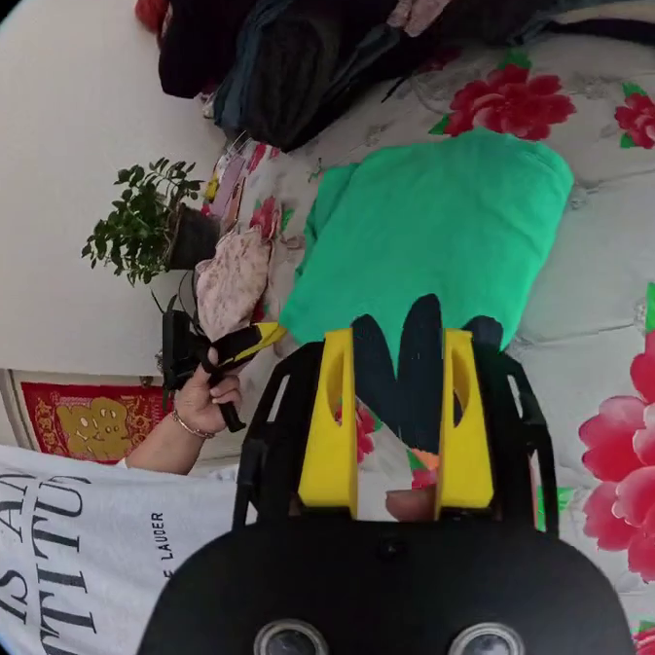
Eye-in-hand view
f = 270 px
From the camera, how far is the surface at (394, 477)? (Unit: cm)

about 24.1 cm

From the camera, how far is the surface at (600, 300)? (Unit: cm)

about 12.0 cm

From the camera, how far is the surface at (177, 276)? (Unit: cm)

about 112.9 cm

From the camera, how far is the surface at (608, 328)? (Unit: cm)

about 11.3 cm

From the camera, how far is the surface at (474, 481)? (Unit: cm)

about 5.4 cm

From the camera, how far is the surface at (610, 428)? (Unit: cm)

about 10.2 cm

